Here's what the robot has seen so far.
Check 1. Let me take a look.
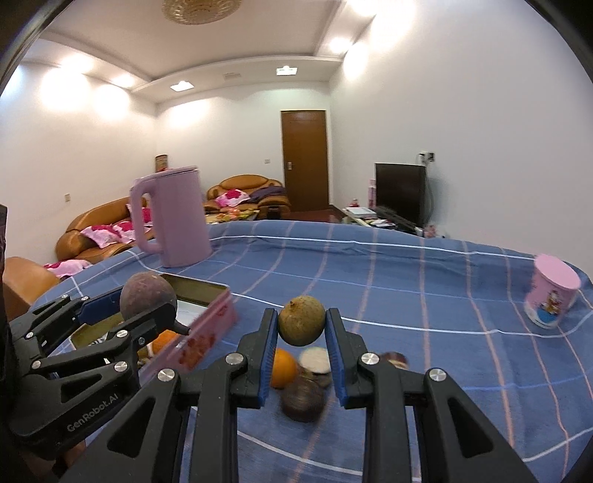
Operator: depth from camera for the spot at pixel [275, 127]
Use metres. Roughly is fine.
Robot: 3.9
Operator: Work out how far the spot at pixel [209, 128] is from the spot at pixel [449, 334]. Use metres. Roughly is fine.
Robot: 4.7
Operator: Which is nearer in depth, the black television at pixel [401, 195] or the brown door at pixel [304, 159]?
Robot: black television
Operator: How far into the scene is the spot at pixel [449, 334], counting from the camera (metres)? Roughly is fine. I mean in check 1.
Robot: 0.2
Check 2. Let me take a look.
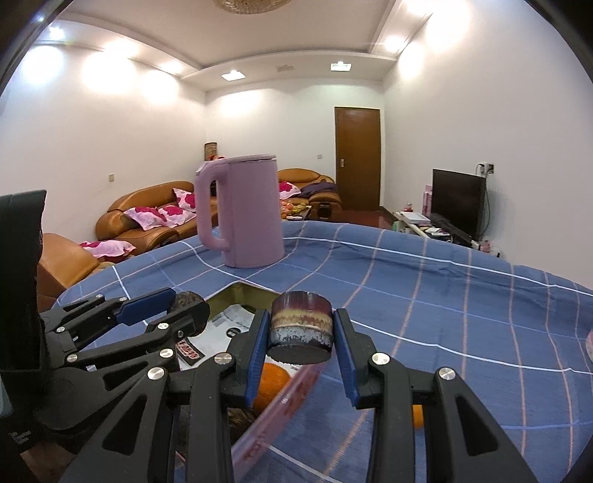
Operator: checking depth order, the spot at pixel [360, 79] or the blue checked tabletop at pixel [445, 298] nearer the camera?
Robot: blue checked tabletop at pixel [445, 298]
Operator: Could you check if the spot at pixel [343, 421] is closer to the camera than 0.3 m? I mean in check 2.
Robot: yes
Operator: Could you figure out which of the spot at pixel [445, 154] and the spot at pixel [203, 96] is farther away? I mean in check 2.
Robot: spot at pixel [203, 96]
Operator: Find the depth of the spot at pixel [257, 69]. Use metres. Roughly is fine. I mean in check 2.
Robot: 3.0
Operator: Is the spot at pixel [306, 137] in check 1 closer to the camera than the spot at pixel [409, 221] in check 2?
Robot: no
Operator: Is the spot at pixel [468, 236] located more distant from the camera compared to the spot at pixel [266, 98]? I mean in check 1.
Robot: no
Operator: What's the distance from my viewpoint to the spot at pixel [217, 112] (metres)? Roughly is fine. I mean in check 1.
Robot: 3.6
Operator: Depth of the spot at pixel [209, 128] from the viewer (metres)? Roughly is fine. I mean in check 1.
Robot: 3.7
